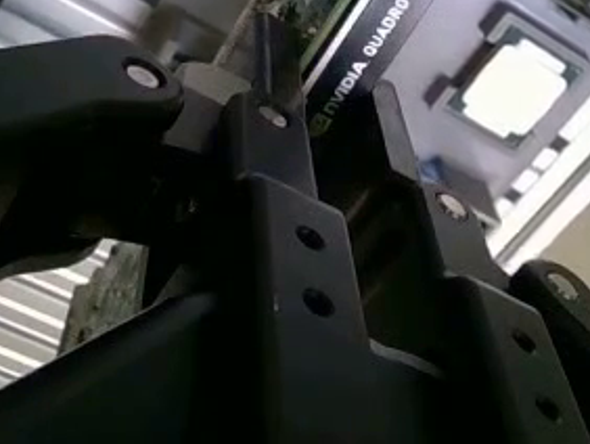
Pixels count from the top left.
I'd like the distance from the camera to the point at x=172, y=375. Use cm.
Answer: Approximately 7.7 centimeters.
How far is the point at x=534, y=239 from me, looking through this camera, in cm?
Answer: 49.1 centimeters.
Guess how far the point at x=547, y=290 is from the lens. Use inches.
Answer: 4.4 inches.
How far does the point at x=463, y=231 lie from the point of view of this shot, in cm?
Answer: Close to 11.7 centimeters.
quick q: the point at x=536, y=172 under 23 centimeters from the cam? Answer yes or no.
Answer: no
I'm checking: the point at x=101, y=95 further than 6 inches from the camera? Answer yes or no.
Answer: no
